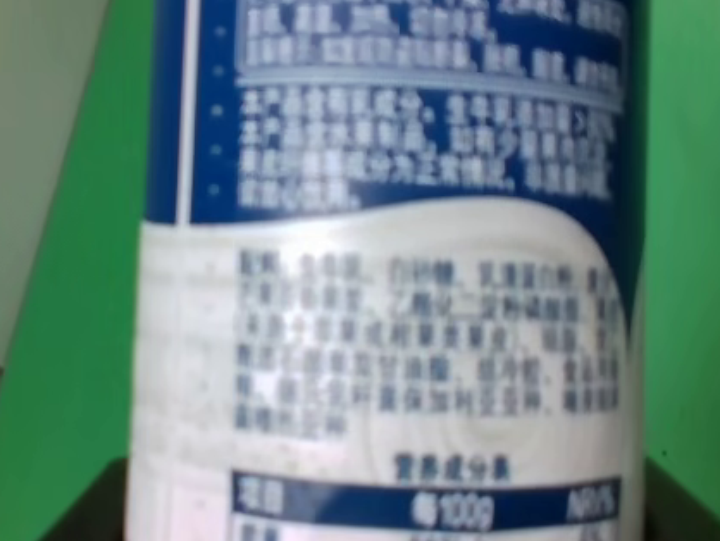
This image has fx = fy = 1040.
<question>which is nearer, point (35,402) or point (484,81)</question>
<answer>point (484,81)</answer>
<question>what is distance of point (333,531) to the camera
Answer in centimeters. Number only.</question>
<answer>7.5</answer>
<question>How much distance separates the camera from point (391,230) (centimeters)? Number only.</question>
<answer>7.4</answer>
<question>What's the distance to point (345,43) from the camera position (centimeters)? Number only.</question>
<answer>7.5</answer>
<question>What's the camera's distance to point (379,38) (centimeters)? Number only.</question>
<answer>7.5</answer>
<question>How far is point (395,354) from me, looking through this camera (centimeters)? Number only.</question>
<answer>7.4</answer>
